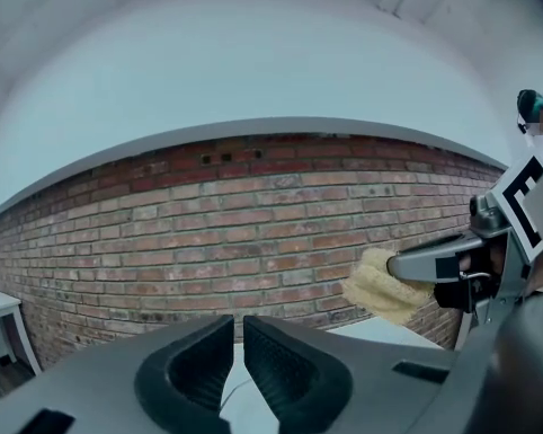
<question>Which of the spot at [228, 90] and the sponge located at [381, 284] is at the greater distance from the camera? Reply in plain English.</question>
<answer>In terms of distance to the camera, between the spot at [228, 90] and the sponge located at [381, 284] the larger belongs to the spot at [228, 90].</answer>
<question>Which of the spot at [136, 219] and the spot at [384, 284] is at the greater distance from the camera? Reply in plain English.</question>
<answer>In terms of distance to the camera, between the spot at [136, 219] and the spot at [384, 284] the larger belongs to the spot at [136, 219].</answer>
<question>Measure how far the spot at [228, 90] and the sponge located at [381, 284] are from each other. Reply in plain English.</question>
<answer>A string stretched from the spot at [228, 90] to the sponge located at [381, 284] would measure 63.2 centimetres.</answer>
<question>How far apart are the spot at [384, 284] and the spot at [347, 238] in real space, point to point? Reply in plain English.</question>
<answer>The distance separating the spot at [384, 284] and the spot at [347, 238] is roughly 47.4 centimetres.</answer>
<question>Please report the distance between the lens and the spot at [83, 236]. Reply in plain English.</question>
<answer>In this image, the depth of the spot at [83, 236] is roughly 46.5 centimetres.</answer>
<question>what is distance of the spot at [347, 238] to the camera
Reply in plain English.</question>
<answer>Looking through the camera, the spot at [347, 238] is about 62.6 centimetres away.</answer>
